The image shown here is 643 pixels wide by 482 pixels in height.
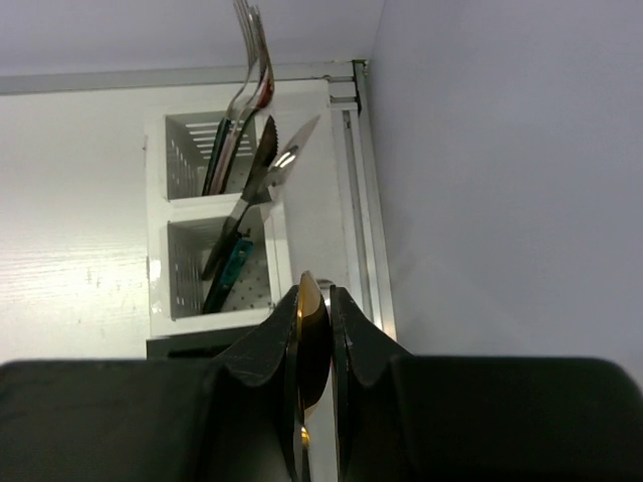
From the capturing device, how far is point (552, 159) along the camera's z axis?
0.190 m

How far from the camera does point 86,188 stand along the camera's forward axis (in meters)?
0.439

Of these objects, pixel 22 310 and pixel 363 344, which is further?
pixel 22 310

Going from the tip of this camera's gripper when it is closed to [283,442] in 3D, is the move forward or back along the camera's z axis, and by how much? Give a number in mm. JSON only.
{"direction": "back", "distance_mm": 73}

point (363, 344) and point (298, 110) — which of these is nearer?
point (363, 344)

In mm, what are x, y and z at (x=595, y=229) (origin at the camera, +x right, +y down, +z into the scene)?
(119, -4, 168)

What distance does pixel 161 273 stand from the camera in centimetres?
29.3

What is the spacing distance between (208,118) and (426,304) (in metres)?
0.258

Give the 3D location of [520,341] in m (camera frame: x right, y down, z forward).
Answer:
(0.119, 0.060, 0.230)

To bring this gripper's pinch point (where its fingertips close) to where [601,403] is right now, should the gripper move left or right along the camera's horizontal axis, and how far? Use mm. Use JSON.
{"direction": "right", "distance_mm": 22}

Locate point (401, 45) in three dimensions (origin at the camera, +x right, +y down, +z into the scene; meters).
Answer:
(0.081, -0.189, 0.383)

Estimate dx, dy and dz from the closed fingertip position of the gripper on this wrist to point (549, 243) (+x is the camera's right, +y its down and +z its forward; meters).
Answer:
(0.117, -0.019, 0.049)

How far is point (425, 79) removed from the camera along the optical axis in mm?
332

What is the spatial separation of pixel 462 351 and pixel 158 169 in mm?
280

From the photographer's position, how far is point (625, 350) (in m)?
0.157

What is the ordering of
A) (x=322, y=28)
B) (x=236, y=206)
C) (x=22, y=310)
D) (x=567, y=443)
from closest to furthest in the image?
(x=567, y=443) → (x=236, y=206) → (x=22, y=310) → (x=322, y=28)

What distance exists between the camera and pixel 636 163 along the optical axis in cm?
14.5

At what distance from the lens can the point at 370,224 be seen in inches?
18.74

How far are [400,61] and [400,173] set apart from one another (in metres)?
0.110

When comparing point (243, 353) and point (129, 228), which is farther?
point (129, 228)

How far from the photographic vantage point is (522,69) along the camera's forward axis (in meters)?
0.205

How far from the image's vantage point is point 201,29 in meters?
0.439

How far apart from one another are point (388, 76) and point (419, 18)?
0.326 feet

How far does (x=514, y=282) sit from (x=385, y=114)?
0.279 m

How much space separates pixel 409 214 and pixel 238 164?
0.577 feet

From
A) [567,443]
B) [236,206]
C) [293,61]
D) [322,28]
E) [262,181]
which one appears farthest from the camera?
[293,61]

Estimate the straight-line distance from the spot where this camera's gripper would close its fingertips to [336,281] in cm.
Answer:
28.8
